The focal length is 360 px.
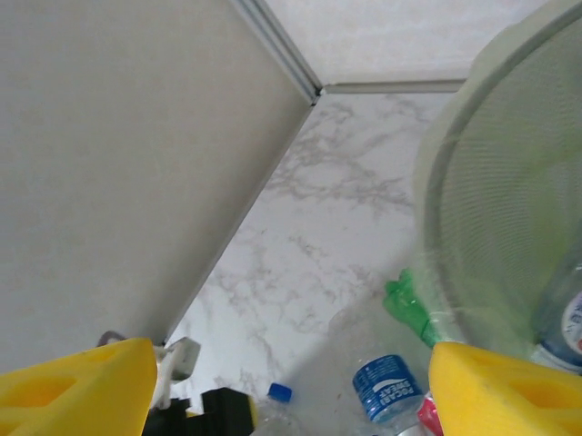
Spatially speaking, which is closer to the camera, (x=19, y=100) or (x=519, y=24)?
(x=519, y=24)

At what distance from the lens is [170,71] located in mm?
642

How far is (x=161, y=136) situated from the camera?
66.0 centimetres

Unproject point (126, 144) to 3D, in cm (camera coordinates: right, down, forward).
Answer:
(-28.6, -13.3, 62.1)

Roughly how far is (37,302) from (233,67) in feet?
1.828

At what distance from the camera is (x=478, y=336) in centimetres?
14.5

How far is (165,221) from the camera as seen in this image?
0.704 metres

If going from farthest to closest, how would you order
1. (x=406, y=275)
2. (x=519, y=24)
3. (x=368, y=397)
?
1. (x=406, y=275)
2. (x=368, y=397)
3. (x=519, y=24)

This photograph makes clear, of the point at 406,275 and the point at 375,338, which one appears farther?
the point at 375,338

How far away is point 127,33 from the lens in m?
0.581

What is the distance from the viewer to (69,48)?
53.4cm

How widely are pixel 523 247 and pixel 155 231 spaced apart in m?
0.609

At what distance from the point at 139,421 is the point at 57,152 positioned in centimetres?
59.3

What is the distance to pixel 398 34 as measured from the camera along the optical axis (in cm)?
58.4

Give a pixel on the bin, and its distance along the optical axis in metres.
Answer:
(509, 183), 0.234 metres

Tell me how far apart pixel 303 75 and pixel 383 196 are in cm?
40.6

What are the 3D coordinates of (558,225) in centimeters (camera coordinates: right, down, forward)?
(23.2, 0.4, 30.6)

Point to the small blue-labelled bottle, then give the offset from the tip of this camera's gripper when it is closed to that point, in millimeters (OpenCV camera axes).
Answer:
[389, 391], offset (99, 136, 266)

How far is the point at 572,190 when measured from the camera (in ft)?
0.908
